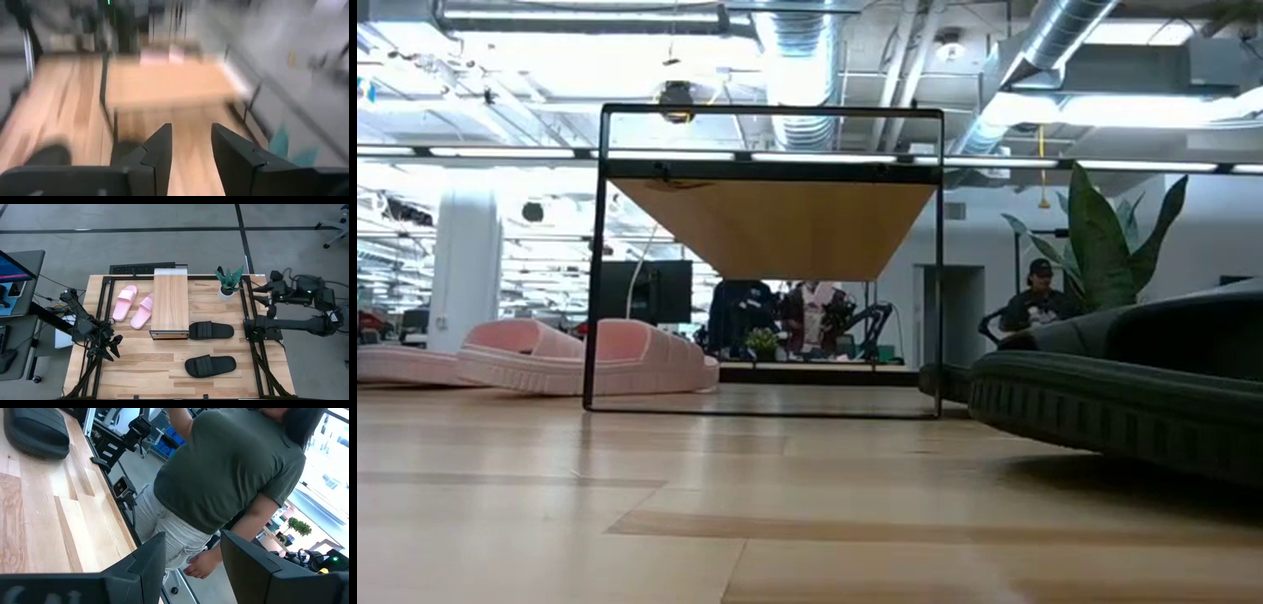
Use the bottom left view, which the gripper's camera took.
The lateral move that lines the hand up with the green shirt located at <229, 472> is 14.4 cm to the right.
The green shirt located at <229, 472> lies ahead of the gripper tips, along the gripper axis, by 42.4 cm.
